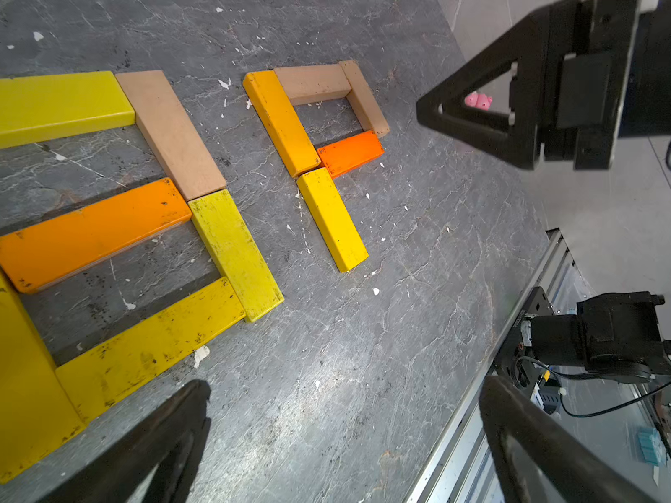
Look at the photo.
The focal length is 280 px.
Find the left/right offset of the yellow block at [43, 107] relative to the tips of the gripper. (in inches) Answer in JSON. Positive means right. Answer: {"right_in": -6.7}
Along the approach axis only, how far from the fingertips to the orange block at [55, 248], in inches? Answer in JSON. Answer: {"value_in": 2.7}
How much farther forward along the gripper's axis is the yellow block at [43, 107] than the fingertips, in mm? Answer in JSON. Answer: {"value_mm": 111}
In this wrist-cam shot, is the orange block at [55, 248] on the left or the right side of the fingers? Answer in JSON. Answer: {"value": "left"}
